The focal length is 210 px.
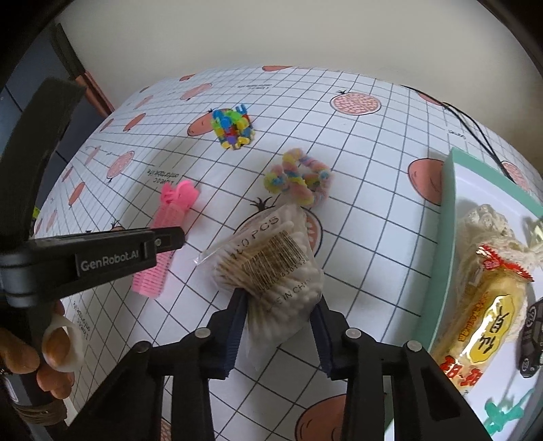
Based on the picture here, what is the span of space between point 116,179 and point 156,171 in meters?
0.11

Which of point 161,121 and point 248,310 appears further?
point 161,121

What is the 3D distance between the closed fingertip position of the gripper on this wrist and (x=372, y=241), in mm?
78

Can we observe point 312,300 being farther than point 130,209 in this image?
No

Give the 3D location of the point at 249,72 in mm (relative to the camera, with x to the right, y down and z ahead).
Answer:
(-51, -332, 316)

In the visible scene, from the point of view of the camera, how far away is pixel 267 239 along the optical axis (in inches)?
4.67

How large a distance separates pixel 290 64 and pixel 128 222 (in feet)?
1.30

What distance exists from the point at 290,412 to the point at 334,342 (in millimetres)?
78

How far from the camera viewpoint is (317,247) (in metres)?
0.15

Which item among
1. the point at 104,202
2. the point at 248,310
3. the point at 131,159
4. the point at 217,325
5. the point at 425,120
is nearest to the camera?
the point at 217,325

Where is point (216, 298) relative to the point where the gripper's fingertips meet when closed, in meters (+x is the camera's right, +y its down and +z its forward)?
(-0.044, 0.007, 0.015)

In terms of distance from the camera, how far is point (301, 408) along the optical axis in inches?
3.99

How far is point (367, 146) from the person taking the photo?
17.8cm

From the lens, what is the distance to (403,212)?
5.63 inches

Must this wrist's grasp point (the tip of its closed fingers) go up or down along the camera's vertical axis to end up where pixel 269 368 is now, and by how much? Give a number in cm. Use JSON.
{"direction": "down", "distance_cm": 4.7}

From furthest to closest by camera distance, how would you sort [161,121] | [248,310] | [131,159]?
1. [161,121]
2. [131,159]
3. [248,310]

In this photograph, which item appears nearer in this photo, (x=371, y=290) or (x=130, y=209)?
(x=371, y=290)

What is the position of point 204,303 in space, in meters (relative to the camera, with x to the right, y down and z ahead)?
(-0.053, 0.048, 0.144)

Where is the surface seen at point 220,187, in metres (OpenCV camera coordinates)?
(-0.052, -0.049, 0.189)

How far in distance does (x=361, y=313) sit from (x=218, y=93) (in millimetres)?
388

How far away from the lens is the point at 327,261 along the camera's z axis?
0.461ft

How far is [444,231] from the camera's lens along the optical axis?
11.4cm

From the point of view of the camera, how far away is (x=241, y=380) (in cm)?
11.6

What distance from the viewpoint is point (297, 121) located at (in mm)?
212

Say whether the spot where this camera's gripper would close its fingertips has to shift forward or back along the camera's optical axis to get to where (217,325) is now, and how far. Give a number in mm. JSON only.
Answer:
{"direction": "back", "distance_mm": 46}

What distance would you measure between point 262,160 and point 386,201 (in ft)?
0.40
